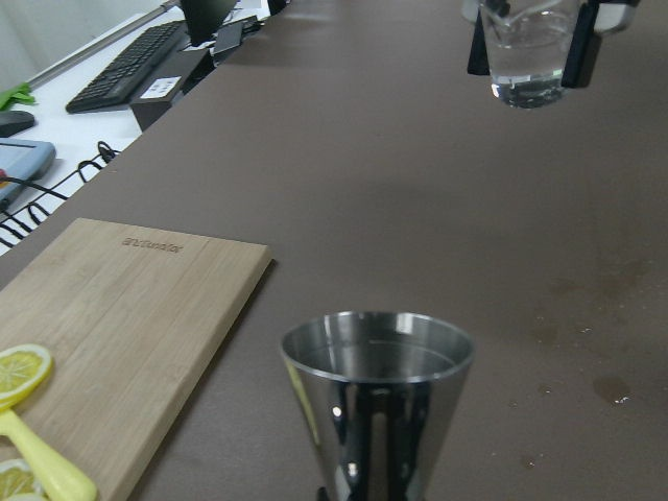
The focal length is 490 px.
1. Can you tell if the point at (352,85) is more than 1 m away from the camera? Return JSON.
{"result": false}
2. Which one is deeper in the image, the point at (347,120) or the point at (152,429)? Return JSON.
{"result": "point at (347,120)"}
3. When you look at this photo, can you tell me which of the two, the point at (7,431) or the point at (66,318), is positioned farther away from the camera that took it? Return JSON.
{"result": "point at (66,318)"}
